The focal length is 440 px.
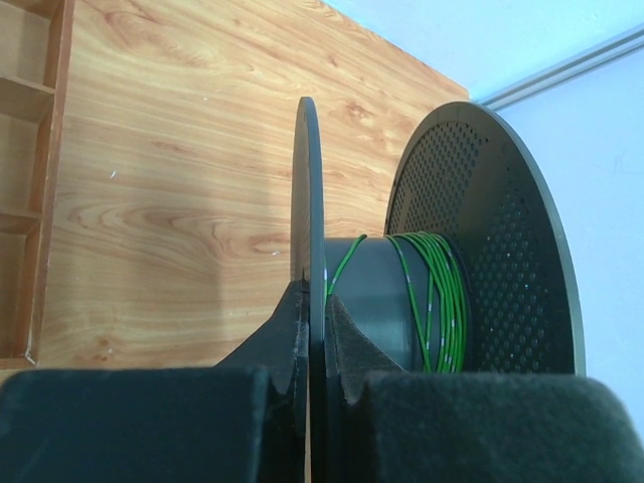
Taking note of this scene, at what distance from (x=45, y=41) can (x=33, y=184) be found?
0.381 feet

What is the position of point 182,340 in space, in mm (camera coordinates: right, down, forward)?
(-113, 80, 350)

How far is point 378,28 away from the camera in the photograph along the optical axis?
659mm

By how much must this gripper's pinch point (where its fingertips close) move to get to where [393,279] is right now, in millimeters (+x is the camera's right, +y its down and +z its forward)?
(30, -5, 23)

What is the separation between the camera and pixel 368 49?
2.102ft

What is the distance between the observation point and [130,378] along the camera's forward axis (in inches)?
1.33

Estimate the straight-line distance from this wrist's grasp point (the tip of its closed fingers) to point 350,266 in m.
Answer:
0.028

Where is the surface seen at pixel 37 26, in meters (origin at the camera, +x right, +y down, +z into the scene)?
(-0.212, -0.160, 0.321)

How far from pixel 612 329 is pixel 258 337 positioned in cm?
82.4

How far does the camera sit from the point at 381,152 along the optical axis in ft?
1.997

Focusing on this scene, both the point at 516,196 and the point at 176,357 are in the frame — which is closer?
the point at 516,196

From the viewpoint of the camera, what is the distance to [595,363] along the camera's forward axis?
2.460ft

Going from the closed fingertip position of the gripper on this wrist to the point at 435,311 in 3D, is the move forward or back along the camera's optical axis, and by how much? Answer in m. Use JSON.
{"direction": "forward", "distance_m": 0.020}

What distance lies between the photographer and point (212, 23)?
444mm

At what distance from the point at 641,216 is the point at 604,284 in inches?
4.97

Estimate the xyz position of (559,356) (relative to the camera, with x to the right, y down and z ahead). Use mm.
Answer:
(68, 33, 123)

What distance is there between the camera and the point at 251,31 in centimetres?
48.1

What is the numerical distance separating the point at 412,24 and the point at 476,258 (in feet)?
1.957

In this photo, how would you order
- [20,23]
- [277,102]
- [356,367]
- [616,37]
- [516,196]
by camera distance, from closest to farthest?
[356,367] → [516,196] → [20,23] → [277,102] → [616,37]

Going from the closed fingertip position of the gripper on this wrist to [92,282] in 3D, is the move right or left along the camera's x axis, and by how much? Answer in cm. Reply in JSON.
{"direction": "left", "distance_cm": 16.6}

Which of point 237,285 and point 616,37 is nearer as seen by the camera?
point 237,285

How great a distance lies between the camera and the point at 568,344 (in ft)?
0.400

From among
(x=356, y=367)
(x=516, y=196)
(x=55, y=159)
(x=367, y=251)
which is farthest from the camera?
(x=55, y=159)

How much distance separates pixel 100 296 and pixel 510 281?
28.1 cm

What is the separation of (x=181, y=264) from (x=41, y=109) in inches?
5.88

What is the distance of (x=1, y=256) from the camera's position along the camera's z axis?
0.901 ft
